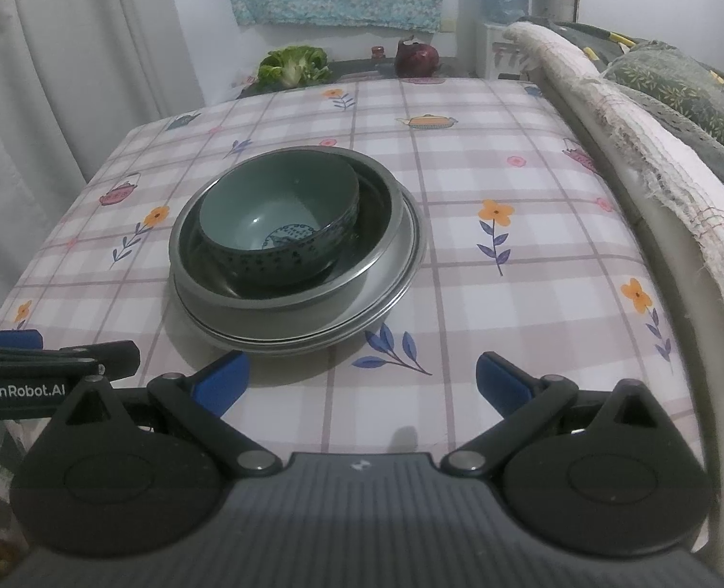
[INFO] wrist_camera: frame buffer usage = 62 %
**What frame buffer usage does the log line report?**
The log line reports a frame buffer usage of 62 %.

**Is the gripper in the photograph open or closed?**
The gripper is open.

**the wider steel plate at (x=395, y=286) vs the green ceramic bowl at (x=280, y=231), which is further away**
The green ceramic bowl

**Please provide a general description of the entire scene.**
A table covered with a checked, floral-patterned cloth holds a nested stack of metal dishware with a green bowl on top. A leafy green vegetable and a dark reddish, round item are visible at the far end, and fabric and cushions lie along the right side. The two jaws of a gripper appear in the foreground.

**In the actual world, the green ceramic bowl at (x=280, y=231) is how far from the deeper steel bowl at (x=380, y=228) (inches)? Round it.**
About 4 inches

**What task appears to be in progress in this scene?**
The task appears to involve stacking or unstacking dishware on the table.

**What's the distance to the deeper steel bowl at (x=380, y=228) from the camera position (inches)? Round it.**
About 9 inches

